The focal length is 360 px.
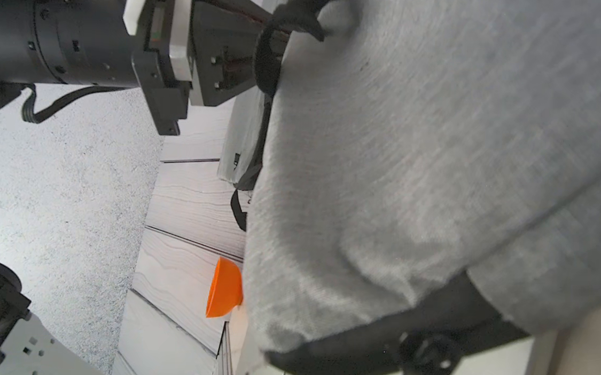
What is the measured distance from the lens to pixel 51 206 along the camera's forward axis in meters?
0.745

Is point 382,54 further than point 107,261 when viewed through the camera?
No

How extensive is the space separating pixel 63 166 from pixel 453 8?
0.825m

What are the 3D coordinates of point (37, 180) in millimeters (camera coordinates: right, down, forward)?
(-504, -15, 733)

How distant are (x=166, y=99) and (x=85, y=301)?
2.375 ft

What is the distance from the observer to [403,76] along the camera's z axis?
104 millimetres

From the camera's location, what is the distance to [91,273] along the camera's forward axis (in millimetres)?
782

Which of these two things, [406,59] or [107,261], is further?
[107,261]

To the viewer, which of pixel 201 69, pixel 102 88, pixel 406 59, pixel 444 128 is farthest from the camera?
pixel 102 88

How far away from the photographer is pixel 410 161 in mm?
90

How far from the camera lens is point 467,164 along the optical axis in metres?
0.072

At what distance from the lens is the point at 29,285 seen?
0.757 m

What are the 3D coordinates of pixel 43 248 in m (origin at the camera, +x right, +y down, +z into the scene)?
(-0.503, 0.111, 0.751)

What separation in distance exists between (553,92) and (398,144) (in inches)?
1.64

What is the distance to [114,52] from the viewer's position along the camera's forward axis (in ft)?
0.687

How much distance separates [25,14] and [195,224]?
583 mm

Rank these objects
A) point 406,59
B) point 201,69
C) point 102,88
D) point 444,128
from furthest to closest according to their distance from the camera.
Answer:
point 102,88 > point 201,69 > point 406,59 > point 444,128

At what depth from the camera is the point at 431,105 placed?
88mm

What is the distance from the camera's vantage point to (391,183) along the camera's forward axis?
0.095 metres

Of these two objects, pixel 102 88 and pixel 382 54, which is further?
pixel 102 88

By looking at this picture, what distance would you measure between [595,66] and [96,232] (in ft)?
2.823

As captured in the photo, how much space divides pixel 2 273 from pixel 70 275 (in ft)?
1.376

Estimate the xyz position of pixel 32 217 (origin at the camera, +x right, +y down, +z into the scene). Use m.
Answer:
(-0.516, 0.053, 0.740)
